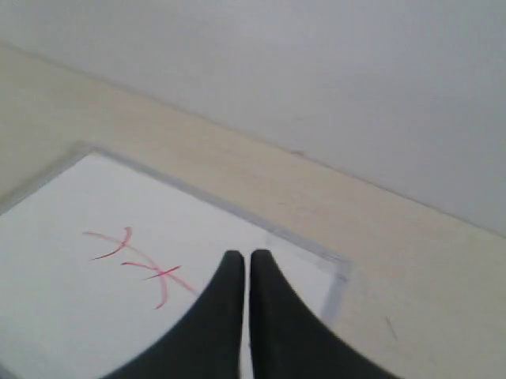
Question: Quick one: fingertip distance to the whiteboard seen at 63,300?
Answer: 35.5 cm

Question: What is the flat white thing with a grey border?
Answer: It looks like a whiteboard.

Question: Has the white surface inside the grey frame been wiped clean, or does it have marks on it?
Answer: It has red marks on it

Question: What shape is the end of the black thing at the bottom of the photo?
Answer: It splits into two narrow prongs side by side that widen towards the bottom.

